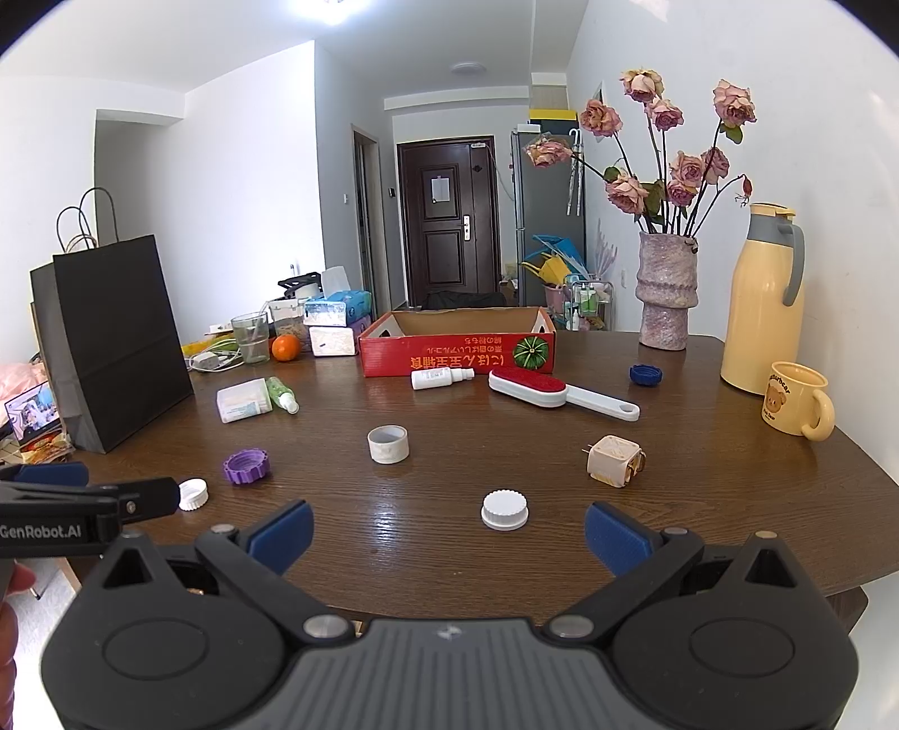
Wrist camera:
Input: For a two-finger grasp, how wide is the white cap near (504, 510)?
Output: 4.1 cm
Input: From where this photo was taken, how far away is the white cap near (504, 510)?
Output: 34.3 cm
